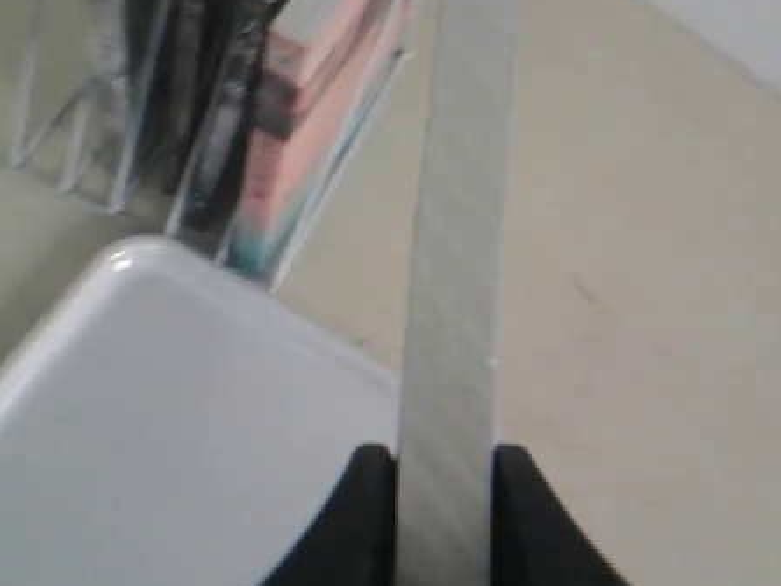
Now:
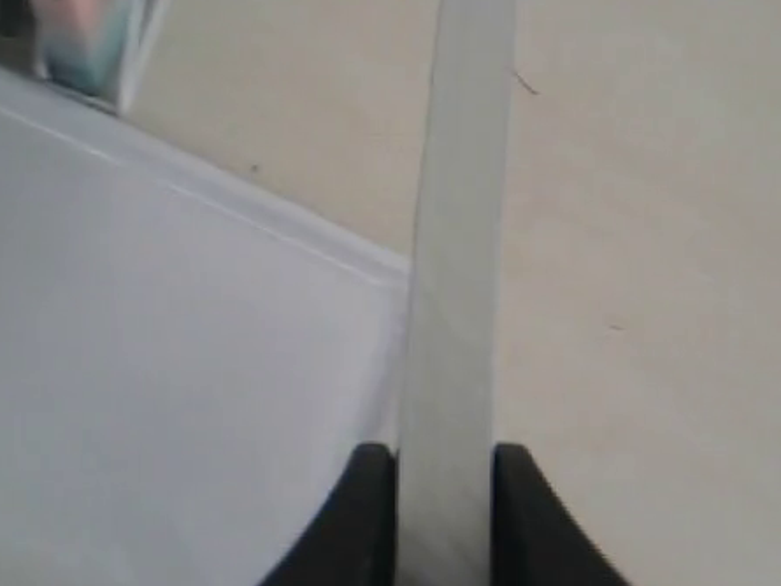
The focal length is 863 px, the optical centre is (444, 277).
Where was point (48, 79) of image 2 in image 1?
[225, 263]
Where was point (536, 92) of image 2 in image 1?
[597, 305]
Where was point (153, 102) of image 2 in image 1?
[299, 286]
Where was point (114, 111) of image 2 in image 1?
[267, 290]
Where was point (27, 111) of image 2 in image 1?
[208, 284]
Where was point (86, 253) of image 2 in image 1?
[234, 394]
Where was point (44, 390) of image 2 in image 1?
[186, 500]
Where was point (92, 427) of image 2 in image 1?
[218, 536]
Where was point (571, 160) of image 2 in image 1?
[624, 362]
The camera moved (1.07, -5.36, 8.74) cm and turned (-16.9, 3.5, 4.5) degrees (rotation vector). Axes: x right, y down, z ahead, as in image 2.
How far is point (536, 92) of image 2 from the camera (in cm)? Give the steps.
Same point in image 1: (597, 305)
Lens distortion: small
With the camera's turn undone = (597, 305) rotated by (16.9, -3.5, -4.5) degrees = (539, 36)
Shift in y = 36 - 92 = -56 px
Pixels from centre = 36 - 277 = -241 px
Depth = (focal length * move down - pixels from centre * move ahead) / shift = (863 * (-5.36) - (-241) * 8.74) / (-56) = (-4625.68 - (-2106.34)) / (-56) = -2519.34 / (-56) = 45.0 cm
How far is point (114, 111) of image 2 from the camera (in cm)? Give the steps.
Same point in image 1: (267, 290)
Lens distortion: small
With the camera's turn undone = (267, 290) rotated by (16.9, -3.5, -4.5) degrees = (194, 44)
Shift in x = 194 - 114 = 80 px
Pixels from centre = 194 - 444 = -250 px
Depth = (focal length * move right - pixels from centre * move ahead) / shift = (863 * 1.07 - (-250) * 8.74) / 80 = (923.41 - (-2185)) / 80 = 3108.41 / 80 = 38.9 cm
